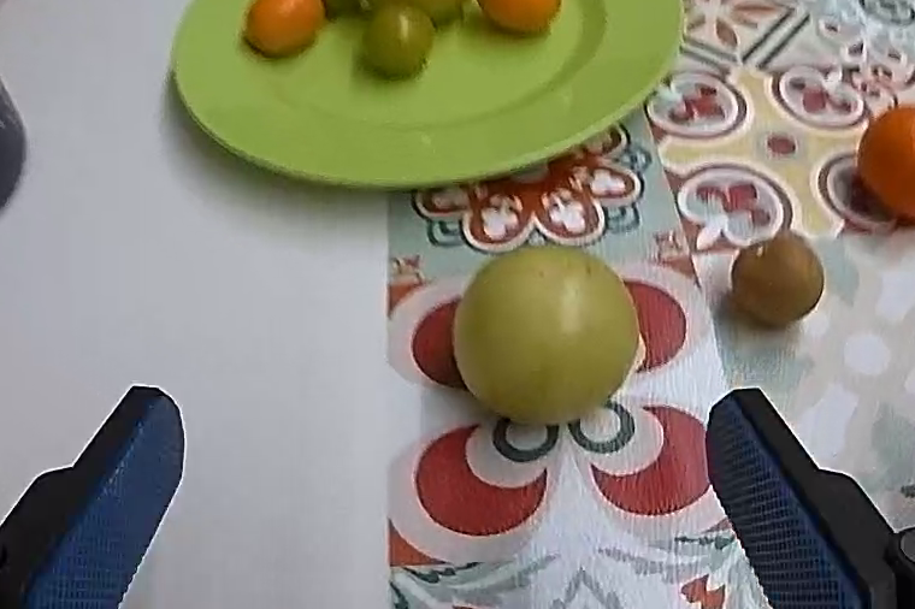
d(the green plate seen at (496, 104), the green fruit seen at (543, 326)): 12.5 centimetres
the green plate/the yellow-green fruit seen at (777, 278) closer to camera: the yellow-green fruit
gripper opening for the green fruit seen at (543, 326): 4.8 centimetres
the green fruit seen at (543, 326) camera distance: 17.5 centimetres
